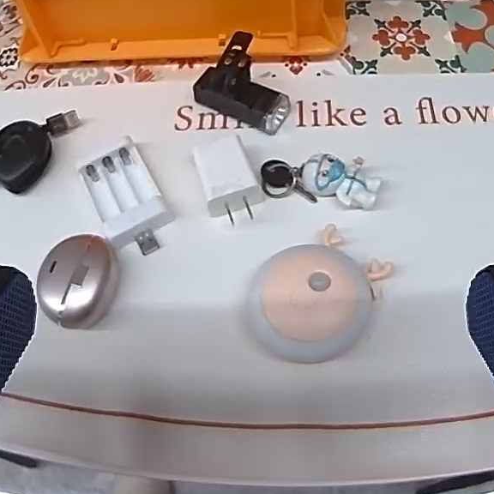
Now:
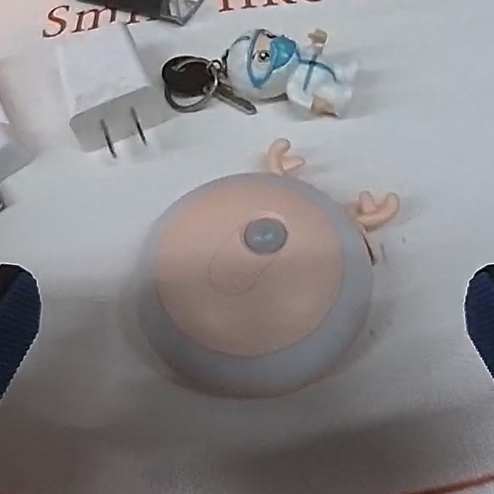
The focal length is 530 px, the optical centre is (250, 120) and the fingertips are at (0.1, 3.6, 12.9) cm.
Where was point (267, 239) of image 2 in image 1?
[320, 284]
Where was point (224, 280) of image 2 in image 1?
[297, 303]
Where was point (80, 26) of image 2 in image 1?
[202, 125]
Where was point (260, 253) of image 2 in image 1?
[316, 290]
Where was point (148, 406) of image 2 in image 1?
[247, 366]
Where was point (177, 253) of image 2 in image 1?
[274, 287]
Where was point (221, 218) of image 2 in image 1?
[297, 270]
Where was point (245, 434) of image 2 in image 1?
[298, 384]
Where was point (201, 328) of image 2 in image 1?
[284, 326]
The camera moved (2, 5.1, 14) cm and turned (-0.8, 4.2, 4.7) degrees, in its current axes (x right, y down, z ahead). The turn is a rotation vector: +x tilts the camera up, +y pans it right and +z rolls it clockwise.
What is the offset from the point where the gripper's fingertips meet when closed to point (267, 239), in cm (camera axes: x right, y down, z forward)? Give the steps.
Match in image 1: (320, 284)
Lens distortion: too large to triangulate
Depth by eye ≈ 14.5 cm
Right of the camera = (x − centre x) × depth / focal length = (267 − 250) × 14.5 / 530 = 0.5 cm
Down from the camera = (y − centre y) × depth / focal length = (239 − 120) × 14.5 / 530 = 3.3 cm
From the fingertips = (right, down, depth) − fingertips = (0.5, 3.3, 14.5) − (0.1, 3.6, 12.9) = (0.4, -0.3, 1.6) cm
Is that point where the fingertips would close? no
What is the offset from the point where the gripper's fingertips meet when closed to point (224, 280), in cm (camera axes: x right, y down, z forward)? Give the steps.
Match in image 1: (297, 303)
Lens distortion: too large to triangulate
Depth by eye ≈ 14.0 cm
Right of the camera ≈ -0.7 cm
Down from the camera ≈ 4.4 cm
From the fingertips = (right, down, depth) − fingertips = (-0.7, 4.4, 14.0) − (0.1, 3.6, 12.9) = (-0.8, 0.8, 1.1) cm
Is that point where the fingertips would close? maybe
